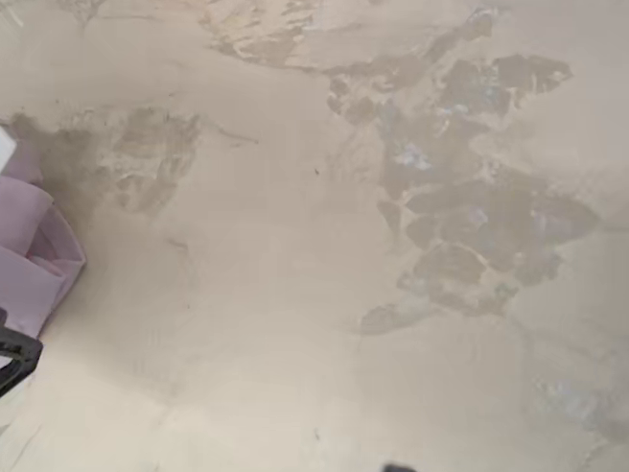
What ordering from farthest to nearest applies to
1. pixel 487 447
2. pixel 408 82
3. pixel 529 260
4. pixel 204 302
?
pixel 408 82, pixel 204 302, pixel 529 260, pixel 487 447

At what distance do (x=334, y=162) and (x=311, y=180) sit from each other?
0.017 meters

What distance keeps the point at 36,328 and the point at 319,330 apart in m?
0.179

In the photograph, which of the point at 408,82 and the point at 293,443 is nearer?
the point at 293,443

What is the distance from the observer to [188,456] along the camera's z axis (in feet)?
1.114

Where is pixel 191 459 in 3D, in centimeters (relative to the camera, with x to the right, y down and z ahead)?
(-6.4, 10.5, 33.9)

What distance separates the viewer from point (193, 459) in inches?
13.31

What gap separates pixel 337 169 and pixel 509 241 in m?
0.096

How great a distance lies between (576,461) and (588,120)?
0.155 meters

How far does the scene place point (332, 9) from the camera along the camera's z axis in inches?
17.98

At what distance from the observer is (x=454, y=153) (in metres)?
0.378

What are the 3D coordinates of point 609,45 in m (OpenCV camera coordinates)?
(0.147, -0.096, 0.382)

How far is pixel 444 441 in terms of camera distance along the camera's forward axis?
1.032 ft

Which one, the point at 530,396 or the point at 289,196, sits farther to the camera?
the point at 289,196

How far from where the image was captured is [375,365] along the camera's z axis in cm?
33.7

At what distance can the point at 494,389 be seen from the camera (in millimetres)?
320

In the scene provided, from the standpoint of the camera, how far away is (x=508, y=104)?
1.253 feet

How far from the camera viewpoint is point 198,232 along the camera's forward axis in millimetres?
402

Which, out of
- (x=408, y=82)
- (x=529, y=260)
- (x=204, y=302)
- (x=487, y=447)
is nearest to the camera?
(x=487, y=447)

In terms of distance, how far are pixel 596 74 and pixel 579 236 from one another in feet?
0.292

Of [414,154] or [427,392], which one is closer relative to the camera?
[427,392]

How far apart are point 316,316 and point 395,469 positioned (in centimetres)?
24.9

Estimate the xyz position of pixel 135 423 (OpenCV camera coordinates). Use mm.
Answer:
(-98, 96, 355)
